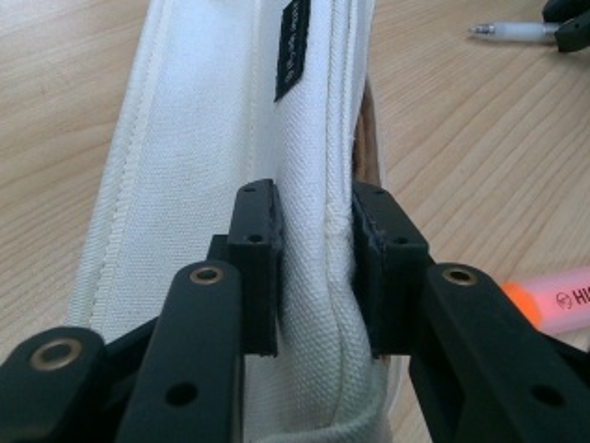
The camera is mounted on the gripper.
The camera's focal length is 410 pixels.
> Could you check if the spot at pixel <309, 142> is closer to the camera than 9in?
Yes
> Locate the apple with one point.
No apple visible
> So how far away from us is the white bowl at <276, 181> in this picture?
Not found
